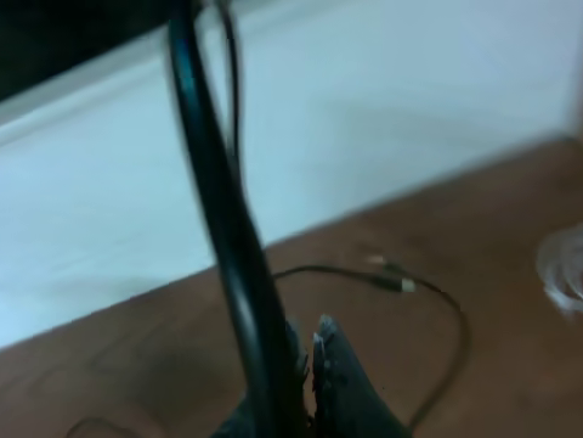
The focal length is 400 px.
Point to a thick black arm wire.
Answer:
(220, 231)

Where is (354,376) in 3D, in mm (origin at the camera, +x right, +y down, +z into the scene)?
(11, 27, 67)

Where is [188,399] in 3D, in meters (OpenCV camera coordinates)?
(-0.152, 0.268, 0.589)

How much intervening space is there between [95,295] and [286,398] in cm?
73.1

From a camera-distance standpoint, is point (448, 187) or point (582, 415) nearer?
point (582, 415)

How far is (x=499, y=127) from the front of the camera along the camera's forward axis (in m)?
0.643

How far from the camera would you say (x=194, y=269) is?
2.353 ft

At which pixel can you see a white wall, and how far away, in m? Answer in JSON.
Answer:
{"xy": [340, 134], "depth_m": 0.572}

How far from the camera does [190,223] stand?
628mm

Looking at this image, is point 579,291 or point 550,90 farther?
point 550,90

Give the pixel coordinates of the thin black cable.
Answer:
(463, 326)

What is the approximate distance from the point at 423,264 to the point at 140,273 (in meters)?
0.469

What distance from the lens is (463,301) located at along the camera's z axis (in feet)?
1.769

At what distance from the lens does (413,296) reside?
0.566 metres

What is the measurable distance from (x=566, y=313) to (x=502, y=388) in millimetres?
130

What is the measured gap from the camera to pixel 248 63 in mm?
463

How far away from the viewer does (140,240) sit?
2.057 feet

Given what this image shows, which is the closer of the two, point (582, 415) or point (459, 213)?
point (582, 415)

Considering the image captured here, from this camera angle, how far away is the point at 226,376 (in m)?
0.590

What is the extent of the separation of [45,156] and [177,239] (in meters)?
0.227
